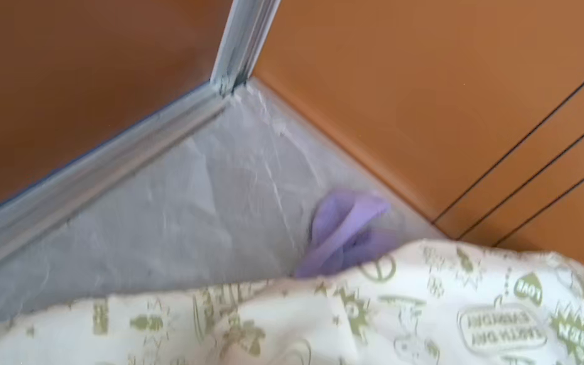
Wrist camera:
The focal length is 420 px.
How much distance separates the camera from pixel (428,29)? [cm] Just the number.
47.4

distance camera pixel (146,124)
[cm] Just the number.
49.5

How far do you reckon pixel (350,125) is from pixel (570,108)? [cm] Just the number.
24.6

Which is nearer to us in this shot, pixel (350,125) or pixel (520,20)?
pixel (520,20)

